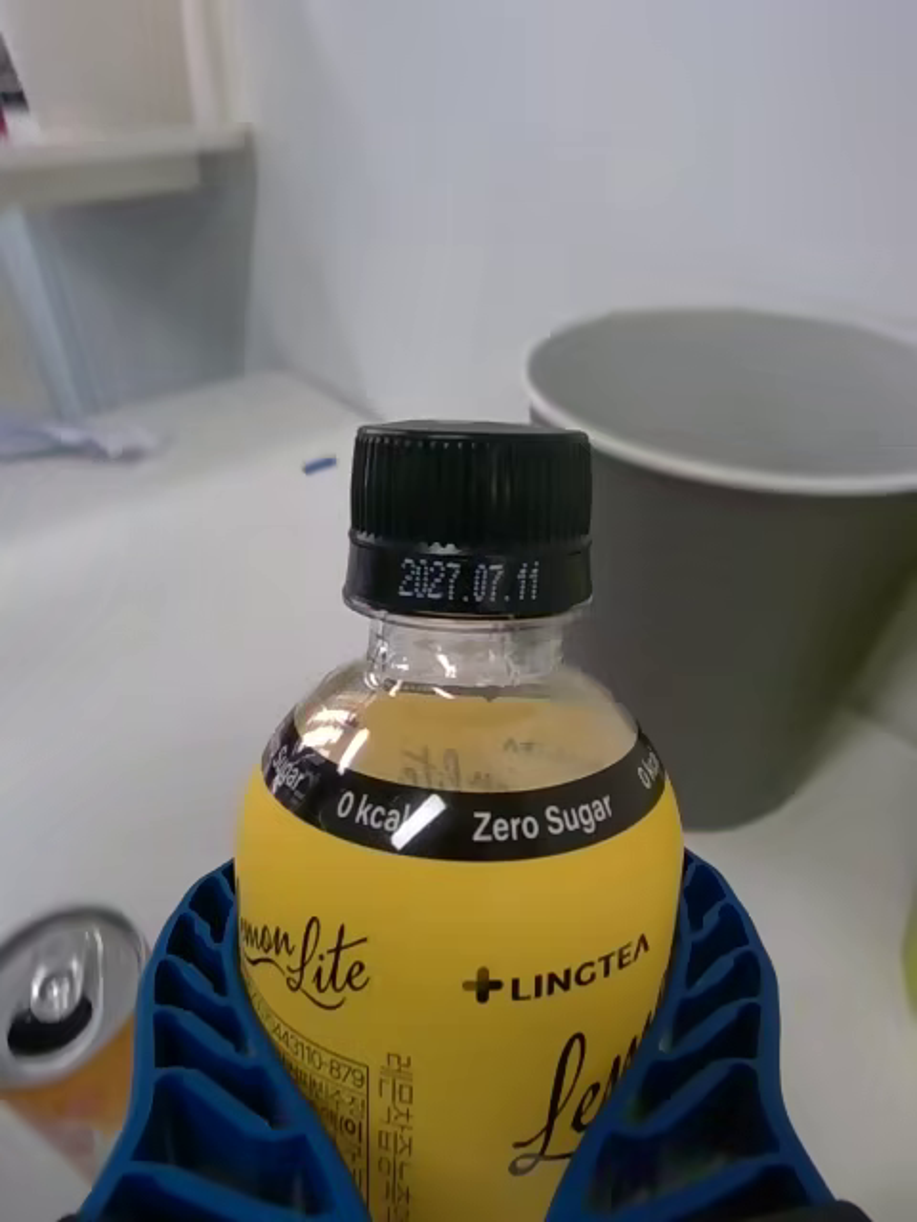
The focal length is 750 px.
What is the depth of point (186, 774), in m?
0.467
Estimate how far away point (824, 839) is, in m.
0.417
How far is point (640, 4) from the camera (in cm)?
40.5
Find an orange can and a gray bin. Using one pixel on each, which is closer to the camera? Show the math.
Orange can: pixel (69, 1033), depth: about 31.8 cm
Gray bin: pixel (763, 552), depth: about 28.3 cm
Compare the depths: 28.3 < 31.8
Closer to the camera: gray bin
